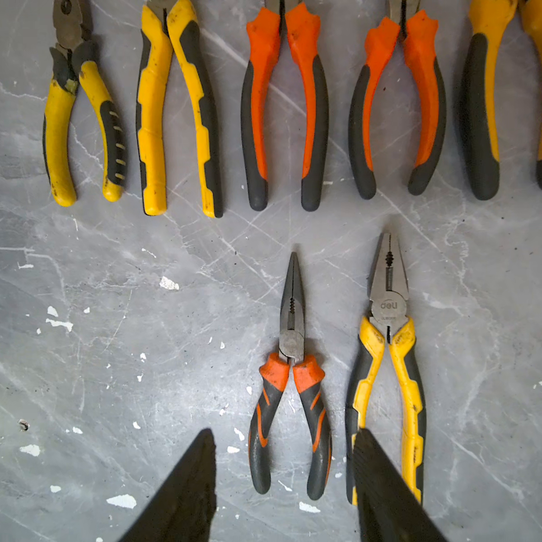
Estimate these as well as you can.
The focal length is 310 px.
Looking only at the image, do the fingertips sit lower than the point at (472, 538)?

No.

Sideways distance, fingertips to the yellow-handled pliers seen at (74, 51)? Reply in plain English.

From here, 13.6 cm left.

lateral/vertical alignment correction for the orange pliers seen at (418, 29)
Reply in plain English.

Move the gripper 7.5 cm right and 12.5 cm up.

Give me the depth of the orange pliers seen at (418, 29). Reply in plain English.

Somewhere near 16.7 cm.

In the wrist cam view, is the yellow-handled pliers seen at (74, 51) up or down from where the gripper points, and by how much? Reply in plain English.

Roughly 12.0 cm up.

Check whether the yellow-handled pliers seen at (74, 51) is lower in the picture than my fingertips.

No.

